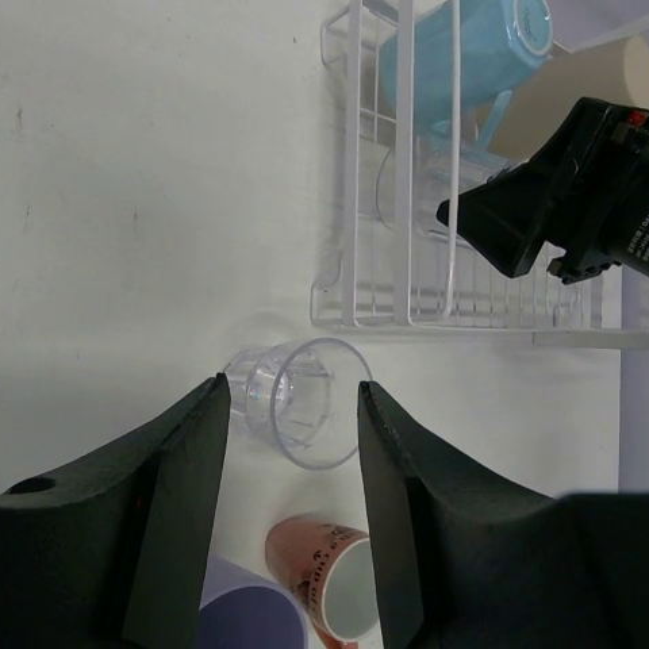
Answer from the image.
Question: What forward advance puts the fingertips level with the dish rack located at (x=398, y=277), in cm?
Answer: 17.5 centimeters more.

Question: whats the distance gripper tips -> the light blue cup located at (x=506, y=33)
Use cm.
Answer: Distance is 31.9 centimeters.

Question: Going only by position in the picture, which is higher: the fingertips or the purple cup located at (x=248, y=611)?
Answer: In the picture, the fingertips appear higher than the purple cup located at (x=248, y=611).

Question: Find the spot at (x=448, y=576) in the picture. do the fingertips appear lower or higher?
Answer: The fingertips are higher in the picture.

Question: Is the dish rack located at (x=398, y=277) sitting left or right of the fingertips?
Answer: That's right.

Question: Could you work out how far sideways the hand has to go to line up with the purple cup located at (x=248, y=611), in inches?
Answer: Maybe 1.2 inches to the left.

